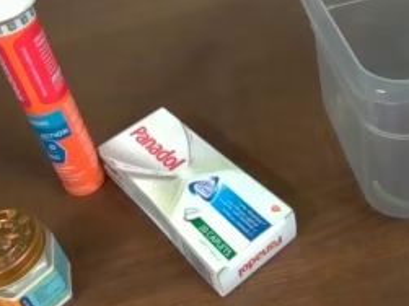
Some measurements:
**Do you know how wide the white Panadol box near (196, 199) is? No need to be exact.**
~5 cm

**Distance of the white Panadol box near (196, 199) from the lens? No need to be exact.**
~28 cm

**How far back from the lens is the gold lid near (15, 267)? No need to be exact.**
~24 cm

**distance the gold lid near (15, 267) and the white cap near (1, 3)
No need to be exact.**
~13 cm

